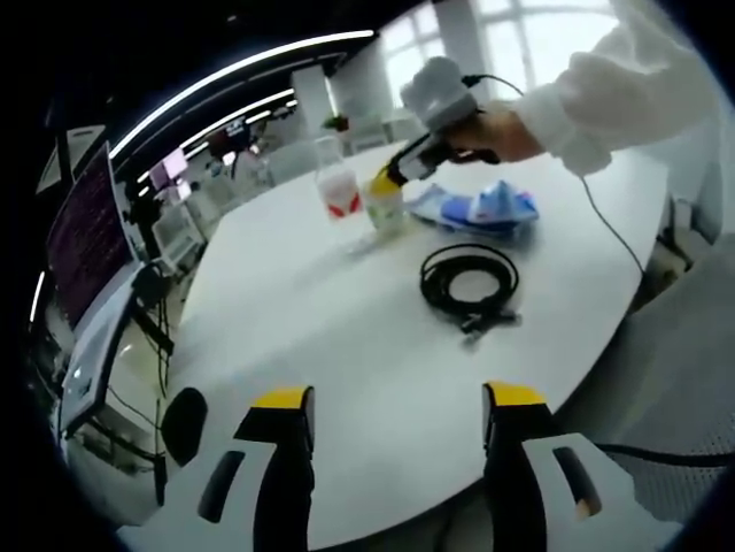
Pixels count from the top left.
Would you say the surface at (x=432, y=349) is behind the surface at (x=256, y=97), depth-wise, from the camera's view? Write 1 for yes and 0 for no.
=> 0
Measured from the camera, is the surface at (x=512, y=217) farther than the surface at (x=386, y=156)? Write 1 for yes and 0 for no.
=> 0
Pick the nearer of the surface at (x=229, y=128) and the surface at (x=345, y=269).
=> the surface at (x=345, y=269)
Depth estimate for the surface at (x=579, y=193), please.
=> 39.0cm
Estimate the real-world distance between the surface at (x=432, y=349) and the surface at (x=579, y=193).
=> 48.4cm
